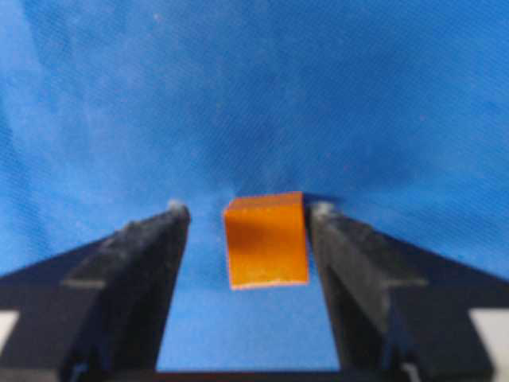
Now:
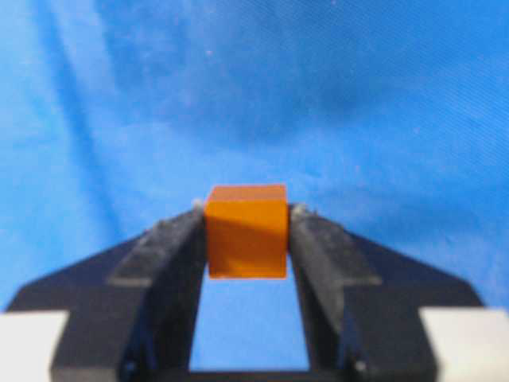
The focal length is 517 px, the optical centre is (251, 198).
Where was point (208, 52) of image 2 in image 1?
[155, 17]
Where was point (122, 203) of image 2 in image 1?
[54, 212]
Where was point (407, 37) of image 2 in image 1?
out of view
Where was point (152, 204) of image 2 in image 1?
[92, 212]
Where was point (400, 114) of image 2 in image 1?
[401, 97]
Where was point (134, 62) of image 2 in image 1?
[60, 33]
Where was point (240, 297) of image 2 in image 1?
[205, 323]
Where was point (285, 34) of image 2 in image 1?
out of view
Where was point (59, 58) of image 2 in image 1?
out of view
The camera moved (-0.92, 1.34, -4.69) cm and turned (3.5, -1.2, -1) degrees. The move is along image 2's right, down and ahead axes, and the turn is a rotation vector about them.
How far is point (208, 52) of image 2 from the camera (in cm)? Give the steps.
Match in image 1: (155, 17)
Lens distortion: small
With the camera's turn undone = (155, 17) rotated by (-3.5, 1.2, 1) degrees = (171, 51)
Parallax in x = 171 - 208 = -37 px
Pixels from centre = 171 - 251 = -80 px
Depth = (focal length * move right - pixels from centre * move ahead) / parallax = (517 * (-0.92) - (-80) * (-4.69)) / (-37) = (-475.64 - 375.2) / (-37) = -850.84 / (-37) = 23.0 cm
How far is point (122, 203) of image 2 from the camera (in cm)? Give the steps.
Match in image 1: (54, 212)
Lens distortion: small
With the camera's turn undone = (54, 212) rotated by (-3.5, 1.2, 1) degrees = (65, 240)
Parallax in x = 65 - 122 = -57 px
Pixels from centre = 65 - 251 = -186 px
Depth = (focal length * move right - pixels from centre * move ahead) / parallax = (517 * (-0.92) - (-186) * (-4.69)) / (-57) = (-475.64 - 872.34) / (-57) = -1347.98 / (-57) = 23.6 cm
